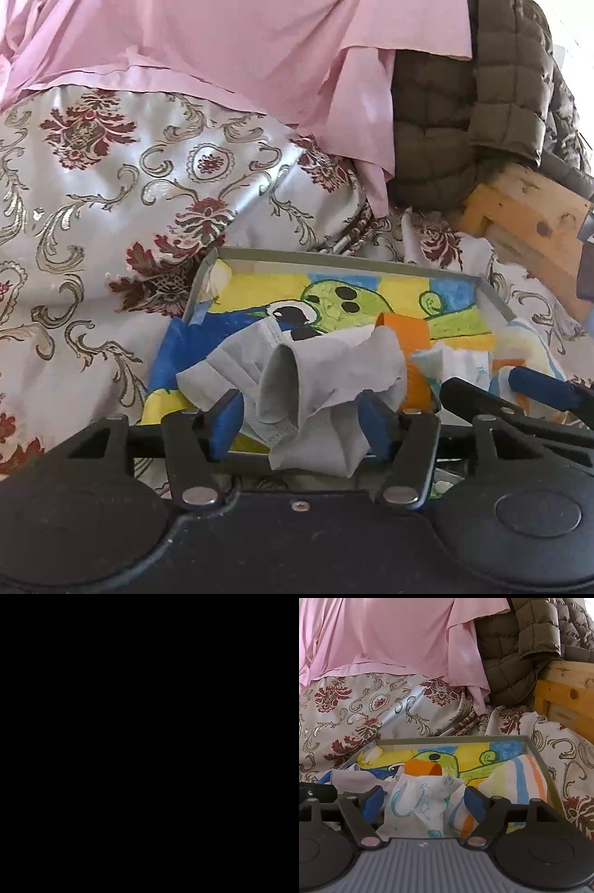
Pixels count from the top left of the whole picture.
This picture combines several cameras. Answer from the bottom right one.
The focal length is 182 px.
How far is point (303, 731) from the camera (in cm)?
42.8
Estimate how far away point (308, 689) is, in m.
0.61
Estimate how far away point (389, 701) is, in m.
0.49
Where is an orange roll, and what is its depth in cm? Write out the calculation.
Location: (424, 768)
Opposite edges: (403, 766), (442, 771)
Apparent size = sqrt((442 - 403)^2 + (771 - 766)^2) = 39 px
Actual size: about 5.0 cm
Distance from the camera = focal length * actual size / apparent size = 182 * 5.0 / 39 = 23.3 cm
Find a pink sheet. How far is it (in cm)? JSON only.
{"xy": [382, 629], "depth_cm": 74.8}
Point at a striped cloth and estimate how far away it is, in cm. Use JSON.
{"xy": [516, 778], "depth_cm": 14.8}
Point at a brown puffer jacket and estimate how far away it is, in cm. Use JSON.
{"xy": [526, 632], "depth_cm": 36.4}
